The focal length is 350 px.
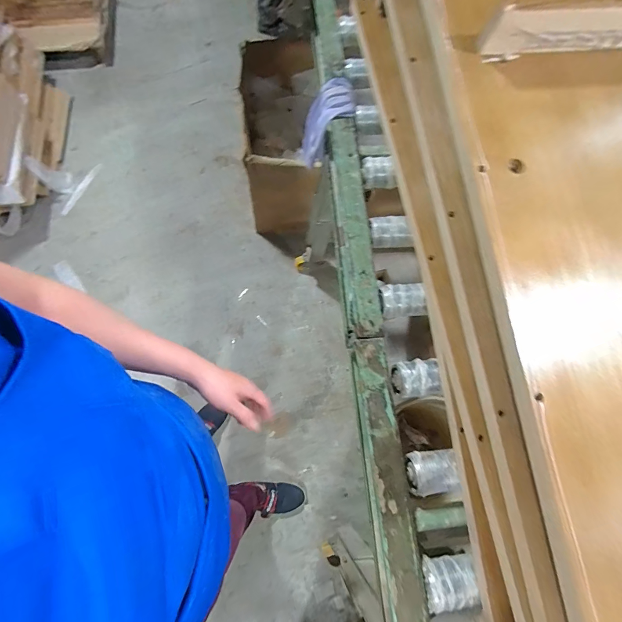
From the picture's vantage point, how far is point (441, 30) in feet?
1.564

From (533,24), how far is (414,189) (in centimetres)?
23.5

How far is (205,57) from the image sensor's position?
70.89 inches

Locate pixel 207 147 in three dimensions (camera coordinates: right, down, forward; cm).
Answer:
(-47.3, -75.2, 160.5)

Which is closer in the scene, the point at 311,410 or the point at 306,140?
the point at 306,140

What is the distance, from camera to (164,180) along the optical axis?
157.3cm

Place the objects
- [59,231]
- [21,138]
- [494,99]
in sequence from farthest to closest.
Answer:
[59,231], [21,138], [494,99]

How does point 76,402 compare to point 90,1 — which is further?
point 90,1

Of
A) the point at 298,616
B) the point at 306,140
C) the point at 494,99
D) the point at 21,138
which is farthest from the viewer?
the point at 21,138

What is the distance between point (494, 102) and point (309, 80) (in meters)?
1.157

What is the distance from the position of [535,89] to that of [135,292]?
1.379 metres

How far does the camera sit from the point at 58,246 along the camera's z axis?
54.59 inches

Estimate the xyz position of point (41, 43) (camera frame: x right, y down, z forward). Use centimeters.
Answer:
(-118.9, -118.3, 154.3)

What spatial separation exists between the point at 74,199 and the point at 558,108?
67.84 inches

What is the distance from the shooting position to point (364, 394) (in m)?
0.588

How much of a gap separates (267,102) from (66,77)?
105.5cm

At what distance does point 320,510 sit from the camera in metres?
1.196

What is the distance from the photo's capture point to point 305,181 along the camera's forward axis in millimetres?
1200

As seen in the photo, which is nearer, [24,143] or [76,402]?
[76,402]

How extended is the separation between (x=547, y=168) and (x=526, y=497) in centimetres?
40.1

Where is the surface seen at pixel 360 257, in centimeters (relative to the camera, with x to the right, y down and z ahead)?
(9.5, -10.4, 67.5)

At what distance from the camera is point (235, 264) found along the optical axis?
1.435 metres

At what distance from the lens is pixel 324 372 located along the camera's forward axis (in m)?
1.332
